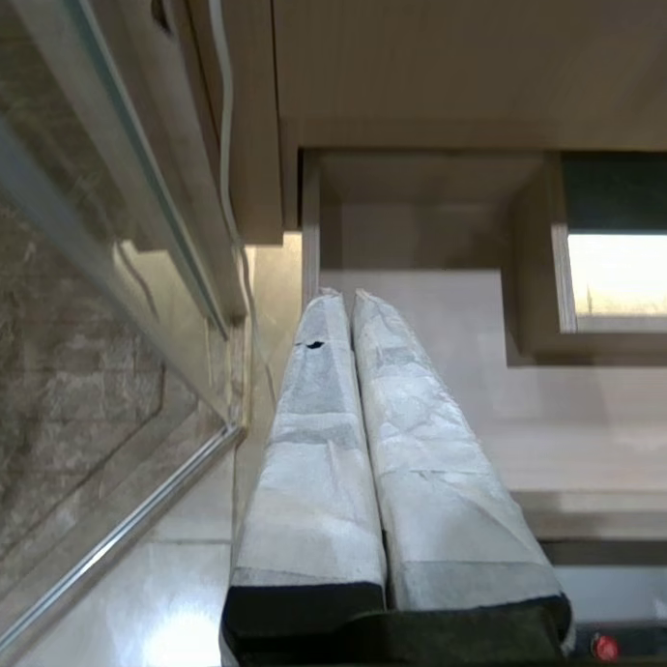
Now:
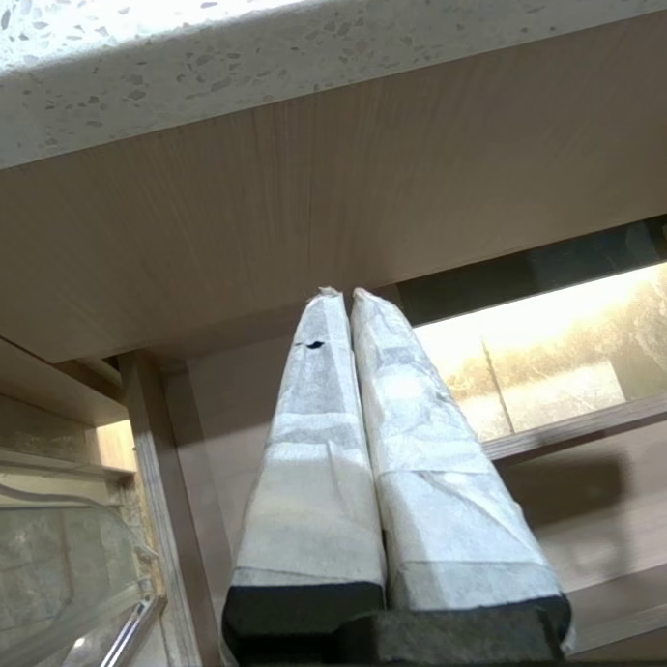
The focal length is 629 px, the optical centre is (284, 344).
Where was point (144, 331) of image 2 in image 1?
[369, 108]
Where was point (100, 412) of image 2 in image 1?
[259, 226]
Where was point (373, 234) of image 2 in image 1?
[607, 48]
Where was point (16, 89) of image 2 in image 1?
out of view
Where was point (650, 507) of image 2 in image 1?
out of view
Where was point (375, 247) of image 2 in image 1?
[596, 72]
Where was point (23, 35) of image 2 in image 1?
out of view
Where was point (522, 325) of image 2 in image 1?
[647, 260]
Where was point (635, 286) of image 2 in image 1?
out of view
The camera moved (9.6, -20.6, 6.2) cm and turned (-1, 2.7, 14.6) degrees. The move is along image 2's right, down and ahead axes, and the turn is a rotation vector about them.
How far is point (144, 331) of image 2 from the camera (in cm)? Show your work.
Same point in image 1: (369, 108)
Lens distortion: small
Corrected for the turn = (369, 108) rotated by (1, -2.7, -14.6) degrees = (276, 86)
Disparity in y = 86 − 331 = -245 px
Pixels from centre = 86 − 344 = -258 px
Depth = (focal length × move down − pixels from centre × move ahead) ÷ disparity = (629 × (-20.6) − (-258) × 6.2) ÷ (-245) = (-12957.4 − (-1599.6)) ÷ (-245) = -11357.8 ÷ (-245) = 46.4 cm
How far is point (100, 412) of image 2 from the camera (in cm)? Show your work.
Same point in image 1: (259, 226)
Lens distortion: small
Corrected for the turn = (259, 226) rotated by (1, -2.7, -14.6) degrees = (199, 228)
Disparity in y = 228 − 412 = -184 px
Pixels from centre = 228 − 344 = -116 px
Depth = (focal length × move down − pixels from centre × move ahead) ÷ disparity = (629 × (-20.6) − (-116) × 6.2) ÷ (-184) = (-12957.4 − (-719.2)) ÷ (-184) = -12238.2 ÷ (-184) = 66.5 cm
